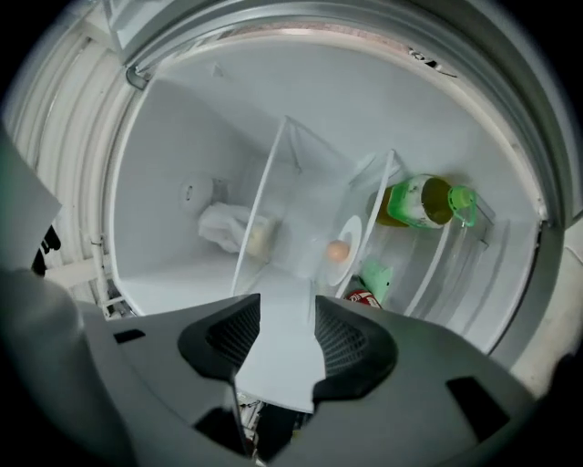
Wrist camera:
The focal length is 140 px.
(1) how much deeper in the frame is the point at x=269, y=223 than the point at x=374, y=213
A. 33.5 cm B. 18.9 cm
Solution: B
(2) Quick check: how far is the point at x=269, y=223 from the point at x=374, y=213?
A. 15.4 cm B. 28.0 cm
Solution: B
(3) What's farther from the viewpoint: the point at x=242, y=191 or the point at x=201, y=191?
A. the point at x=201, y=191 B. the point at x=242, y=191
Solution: B
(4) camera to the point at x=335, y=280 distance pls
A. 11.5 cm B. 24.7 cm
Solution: B
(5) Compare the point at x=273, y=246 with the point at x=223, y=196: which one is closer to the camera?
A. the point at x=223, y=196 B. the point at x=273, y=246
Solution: A
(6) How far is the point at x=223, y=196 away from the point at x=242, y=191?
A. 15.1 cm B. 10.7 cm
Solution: B
